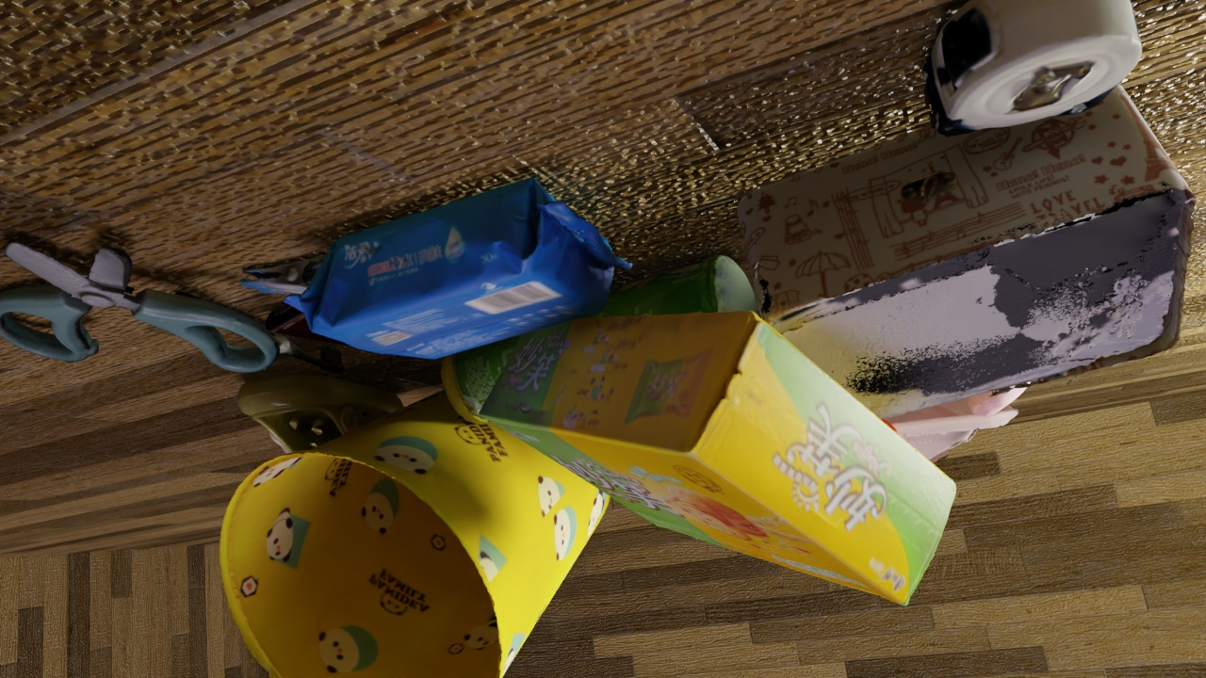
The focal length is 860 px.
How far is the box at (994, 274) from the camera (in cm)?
46.9
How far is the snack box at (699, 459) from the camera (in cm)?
46.1
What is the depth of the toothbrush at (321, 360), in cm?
56.7
